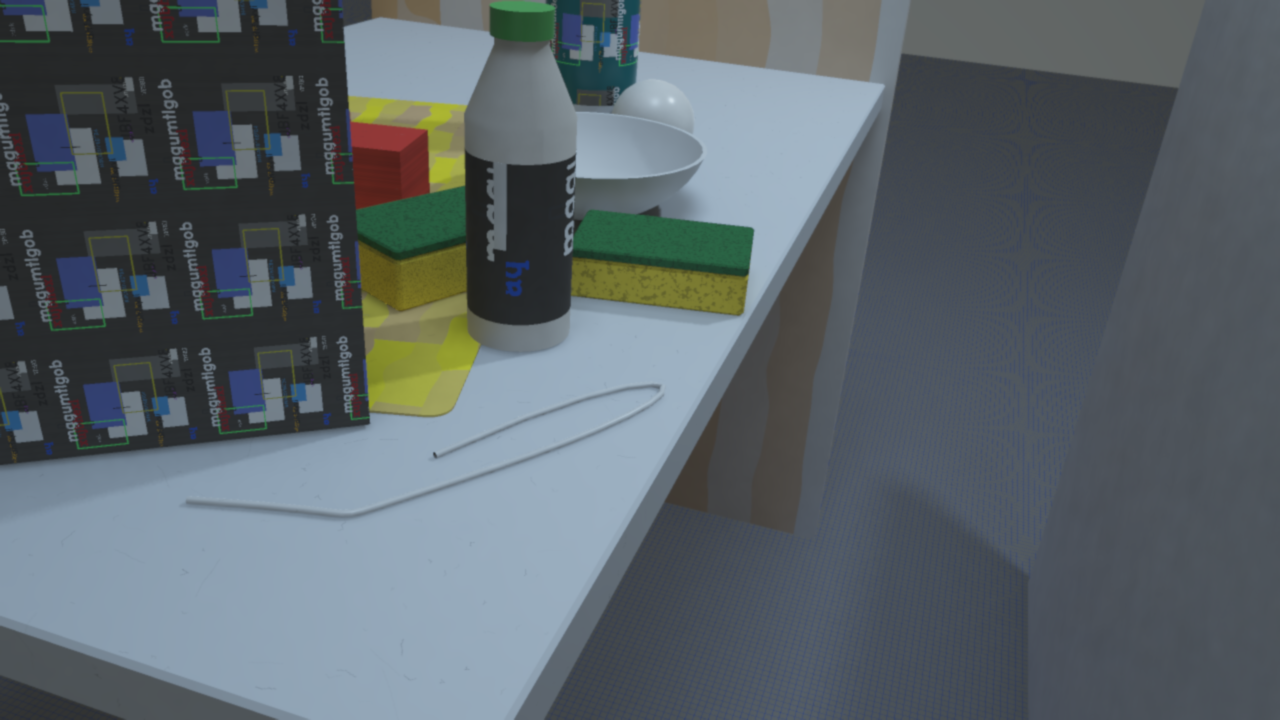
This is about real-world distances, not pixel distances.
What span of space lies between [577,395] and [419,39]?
85.3 cm

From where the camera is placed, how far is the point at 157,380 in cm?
41.7

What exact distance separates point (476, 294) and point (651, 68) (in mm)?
705

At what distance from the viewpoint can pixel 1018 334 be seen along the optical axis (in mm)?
2105

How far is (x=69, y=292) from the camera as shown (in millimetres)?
390

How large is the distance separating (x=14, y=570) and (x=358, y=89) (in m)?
0.712

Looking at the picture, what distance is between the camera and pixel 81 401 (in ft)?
1.348

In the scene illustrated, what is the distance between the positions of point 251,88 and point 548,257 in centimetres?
17.1

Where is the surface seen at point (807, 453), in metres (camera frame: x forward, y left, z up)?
(1.396, -0.227, -0.127)

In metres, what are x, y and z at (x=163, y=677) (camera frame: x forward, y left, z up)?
(0.324, 0.150, -0.100)

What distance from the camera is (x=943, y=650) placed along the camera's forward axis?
1269mm

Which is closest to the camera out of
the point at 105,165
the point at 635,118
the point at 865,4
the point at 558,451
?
the point at 105,165

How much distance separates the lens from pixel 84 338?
0.400 meters

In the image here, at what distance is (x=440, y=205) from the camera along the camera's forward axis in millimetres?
608

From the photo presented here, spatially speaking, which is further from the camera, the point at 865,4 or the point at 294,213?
the point at 865,4

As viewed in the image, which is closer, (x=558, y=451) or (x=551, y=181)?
(x=558, y=451)

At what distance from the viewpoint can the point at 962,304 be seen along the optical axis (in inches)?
87.51

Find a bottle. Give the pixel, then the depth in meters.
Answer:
(519, 186), 0.487 meters
